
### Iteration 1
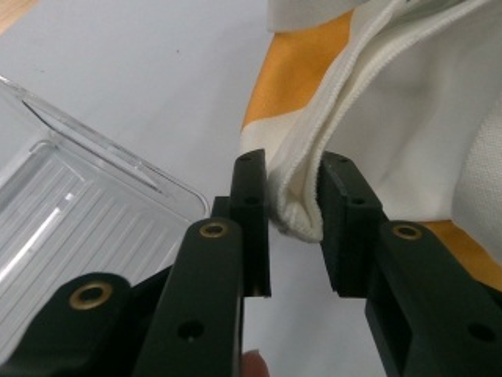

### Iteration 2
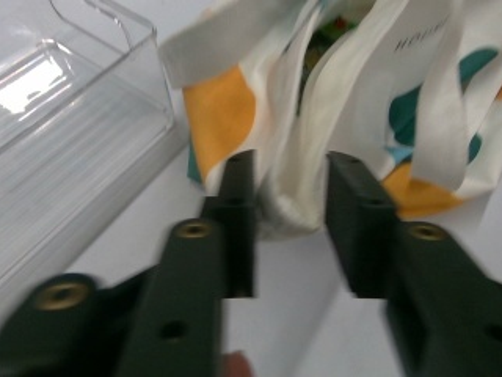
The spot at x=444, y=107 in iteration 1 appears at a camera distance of 0.127 m.
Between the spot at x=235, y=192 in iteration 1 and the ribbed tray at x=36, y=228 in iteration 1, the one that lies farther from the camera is the ribbed tray at x=36, y=228 in iteration 1.
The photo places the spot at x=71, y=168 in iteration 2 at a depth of 0.244 m.
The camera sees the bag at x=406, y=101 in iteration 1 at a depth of 0.126 m.
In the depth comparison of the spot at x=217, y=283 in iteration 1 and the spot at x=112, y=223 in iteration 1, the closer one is the spot at x=217, y=283 in iteration 1.
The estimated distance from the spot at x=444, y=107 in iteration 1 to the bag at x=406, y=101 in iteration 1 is 0.015 m.
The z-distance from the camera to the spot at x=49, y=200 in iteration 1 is 0.219 m.
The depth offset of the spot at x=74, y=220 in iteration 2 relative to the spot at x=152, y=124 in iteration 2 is -0.042 m.
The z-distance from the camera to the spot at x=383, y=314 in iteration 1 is 0.074 m.
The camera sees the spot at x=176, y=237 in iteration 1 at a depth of 0.206 m.
